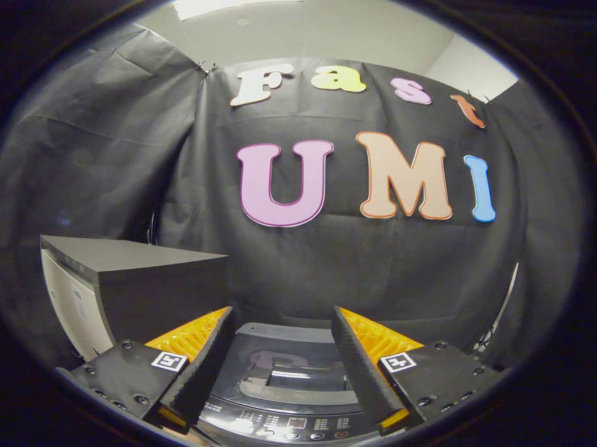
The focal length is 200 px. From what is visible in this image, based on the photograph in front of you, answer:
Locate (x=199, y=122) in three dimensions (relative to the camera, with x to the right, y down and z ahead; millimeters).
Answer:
(-385, -469, 649)

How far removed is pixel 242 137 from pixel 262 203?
0.953 ft

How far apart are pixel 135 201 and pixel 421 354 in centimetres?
72.2

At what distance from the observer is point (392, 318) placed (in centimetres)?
51.7

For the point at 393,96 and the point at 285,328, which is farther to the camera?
the point at 393,96

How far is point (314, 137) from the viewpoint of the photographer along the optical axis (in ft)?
1.885

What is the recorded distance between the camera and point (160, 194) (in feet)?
1.992

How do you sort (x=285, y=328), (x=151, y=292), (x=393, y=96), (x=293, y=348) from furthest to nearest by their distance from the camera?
(x=393, y=96)
(x=285, y=328)
(x=293, y=348)
(x=151, y=292)

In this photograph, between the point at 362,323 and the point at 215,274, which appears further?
the point at 215,274

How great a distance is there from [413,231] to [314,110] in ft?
1.786

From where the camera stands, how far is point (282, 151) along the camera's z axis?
59.2 centimetres

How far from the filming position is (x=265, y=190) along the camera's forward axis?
1.949 feet

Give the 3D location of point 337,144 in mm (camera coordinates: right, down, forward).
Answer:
(118, -273, 561)

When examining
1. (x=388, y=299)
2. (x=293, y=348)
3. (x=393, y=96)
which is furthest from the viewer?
(x=393, y=96)

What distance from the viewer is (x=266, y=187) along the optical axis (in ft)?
1.946

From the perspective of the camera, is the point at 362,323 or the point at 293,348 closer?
the point at 362,323

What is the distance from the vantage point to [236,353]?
0.318 metres

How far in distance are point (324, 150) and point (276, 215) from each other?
262 millimetres

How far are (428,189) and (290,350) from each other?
614mm

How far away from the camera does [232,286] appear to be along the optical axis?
61.4 cm

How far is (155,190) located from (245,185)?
0.327 metres

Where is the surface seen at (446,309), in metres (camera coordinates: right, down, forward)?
(0.503, 0.320, 0.486)

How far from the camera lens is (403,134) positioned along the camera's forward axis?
1.794 ft
